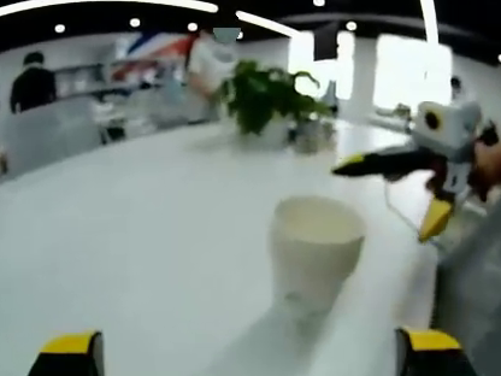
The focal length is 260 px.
- How wide must the gripper open to fit around the white paper cup at (308, 258)? A rough figure will do.
- Close to 7 cm.
- Compare the depth of the potted plant at (263, 99) and the white paper cup at (308, 258). Which is farther?
- The potted plant is deeper.
